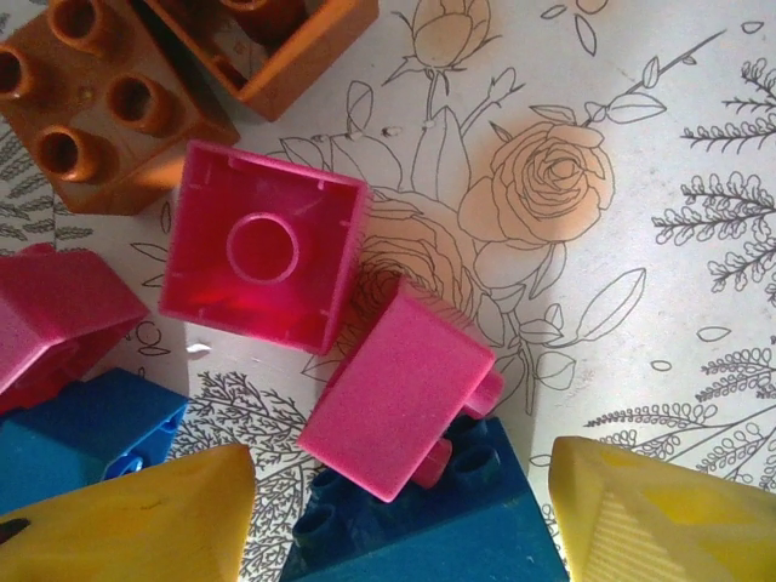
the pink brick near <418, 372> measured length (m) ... 0.032
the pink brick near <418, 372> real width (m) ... 0.020
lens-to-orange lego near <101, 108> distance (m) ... 0.084
